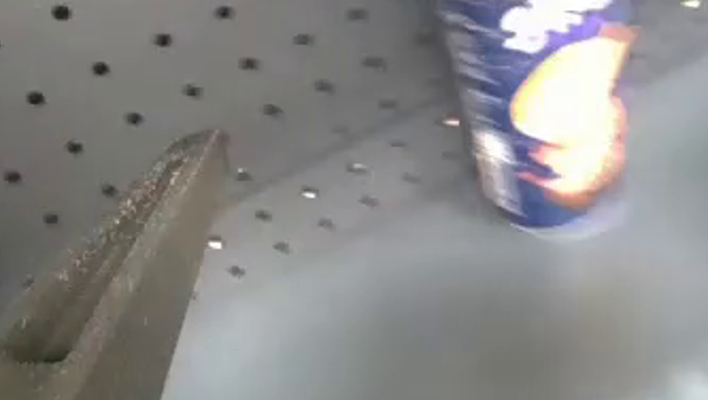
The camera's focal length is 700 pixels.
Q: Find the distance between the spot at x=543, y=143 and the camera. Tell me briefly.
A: Maybe 30.8 centimeters.
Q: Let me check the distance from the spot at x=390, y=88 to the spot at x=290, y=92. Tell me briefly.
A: roughly 5.0 centimeters
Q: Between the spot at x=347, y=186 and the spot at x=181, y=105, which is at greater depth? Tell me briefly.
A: That would be the spot at x=347, y=186.
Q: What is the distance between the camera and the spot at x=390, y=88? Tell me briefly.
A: Estimated at 33.5 centimeters.
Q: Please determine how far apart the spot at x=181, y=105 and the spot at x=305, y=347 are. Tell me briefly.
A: Best guess: 12.6 centimeters.
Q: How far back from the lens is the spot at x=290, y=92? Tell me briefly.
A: Around 31.6 centimeters.
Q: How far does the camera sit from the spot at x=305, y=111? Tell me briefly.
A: About 32.4 centimeters from the camera.
